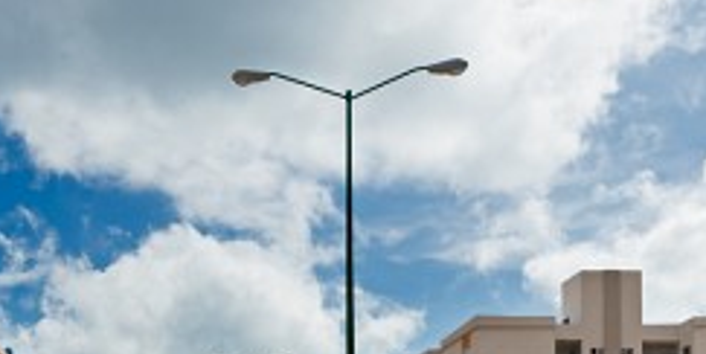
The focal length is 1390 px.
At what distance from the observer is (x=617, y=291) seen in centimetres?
6810

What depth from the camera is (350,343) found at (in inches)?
896

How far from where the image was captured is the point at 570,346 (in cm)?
6819

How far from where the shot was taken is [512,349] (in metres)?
67.3
